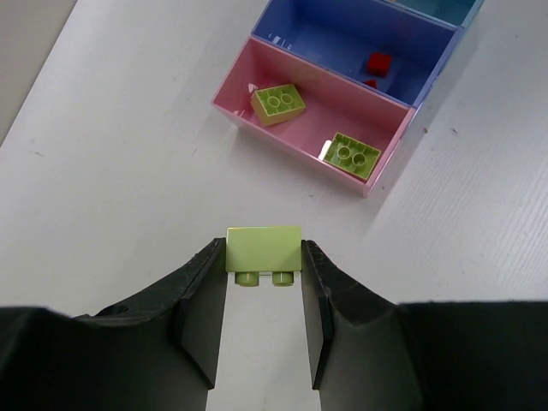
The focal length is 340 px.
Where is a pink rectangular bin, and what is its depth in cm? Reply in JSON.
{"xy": [343, 107], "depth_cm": 34.2}
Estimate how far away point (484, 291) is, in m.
0.311
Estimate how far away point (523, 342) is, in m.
0.031
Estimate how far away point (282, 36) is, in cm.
35.9
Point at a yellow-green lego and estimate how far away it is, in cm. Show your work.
Position in the image: (276, 104)
Edge pixels: (255, 110), (301, 97)
Span in pixels = √((301 - 255)² + (110 - 97)²) = 48 px
Real span ≈ 5.2 cm
Depth = focal length × real span / span in pixels = 340 × 5.2 / 48 = 36.8 cm
